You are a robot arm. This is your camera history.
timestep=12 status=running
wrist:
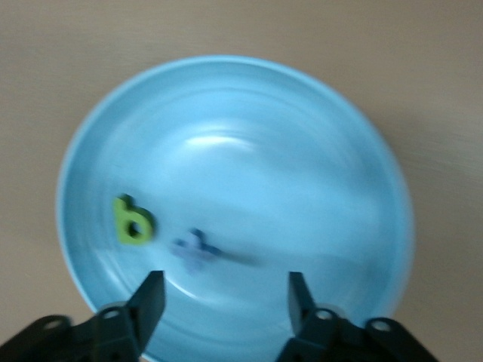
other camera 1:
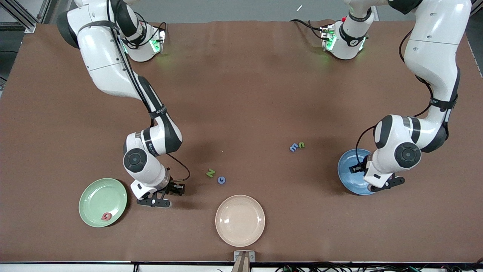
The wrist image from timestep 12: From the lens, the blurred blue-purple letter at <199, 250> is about 0.191 m away.
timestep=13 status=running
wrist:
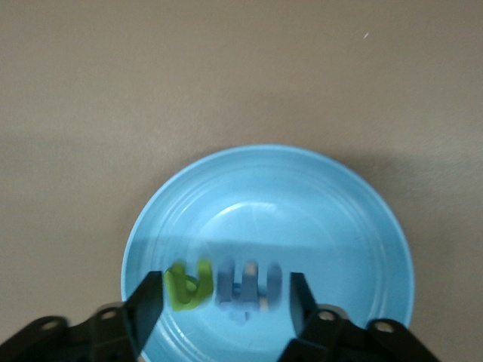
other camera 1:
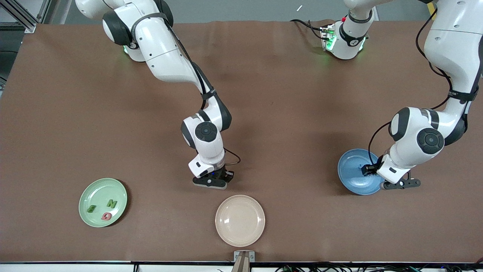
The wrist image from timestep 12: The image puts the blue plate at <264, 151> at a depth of 0.171 m.
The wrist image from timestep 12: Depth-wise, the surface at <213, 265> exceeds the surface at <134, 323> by 0.076 m.
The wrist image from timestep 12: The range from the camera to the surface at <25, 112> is 0.189 m.
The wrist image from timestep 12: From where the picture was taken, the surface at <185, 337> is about 0.198 m away.
